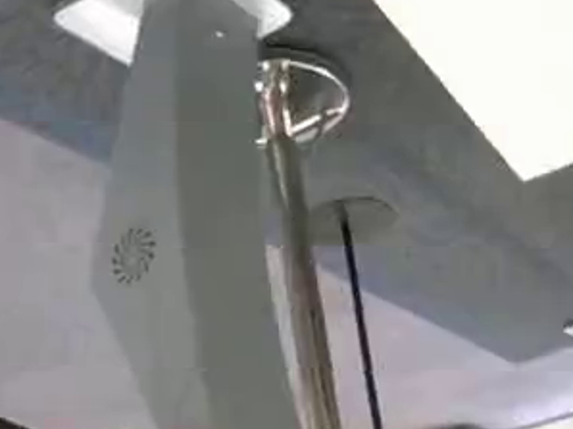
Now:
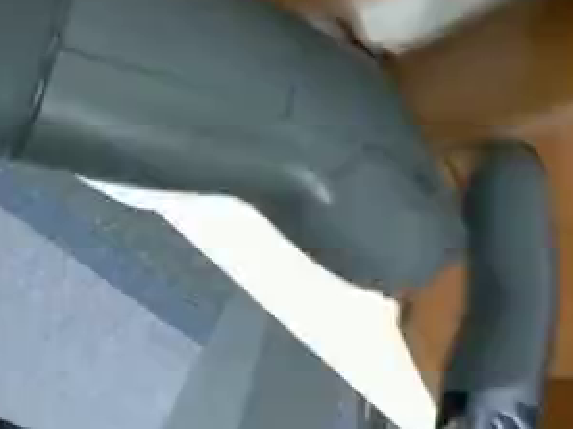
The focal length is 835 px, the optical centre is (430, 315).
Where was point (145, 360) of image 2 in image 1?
[45, 189]
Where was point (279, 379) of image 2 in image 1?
[204, 147]
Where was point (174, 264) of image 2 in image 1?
[53, 73]
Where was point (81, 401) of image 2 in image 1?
out of view
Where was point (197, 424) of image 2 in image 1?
[138, 205]
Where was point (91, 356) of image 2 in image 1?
out of view
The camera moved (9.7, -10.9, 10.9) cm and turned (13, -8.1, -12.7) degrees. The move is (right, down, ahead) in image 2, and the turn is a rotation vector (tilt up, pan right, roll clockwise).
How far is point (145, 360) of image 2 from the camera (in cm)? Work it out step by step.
Match in image 1: (45, 189)
Lens distortion: small
Without the rotation = (45, 189) rotated by (-13, 8.1, 12.7) degrees = (199, 316)
Parallax in x = 199 - 145 = 54 px
Pixels from centre = 199 - 430 = -231 px
Depth = (focal length · move right - pixels from centre · move ahead) / parallax = (835 · 9.7 - (-231) · 10.9) / 54 = (8099.5 - (-2517.9)) / 54 = 10617.4 / 54 = 196.6 cm
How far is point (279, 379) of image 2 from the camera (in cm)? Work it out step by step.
Match in image 1: (204, 147)
Lens distortion: small
Without the rotation = (204, 147) rotated by (-13, 8.1, 12.7) degrees = (350, 309)
Parallax in x = 350 - 279 = 71 px
Pixels from centre = 350 - 430 = -80 px
Depth = (focal length · move right - pixels from centre · move ahead) / parallax = (835 · 9.7 - (-80) · 10.9) / 71 = (8099.5 - (-872)) / 71 = 8971.5 / 71 = 126.4 cm
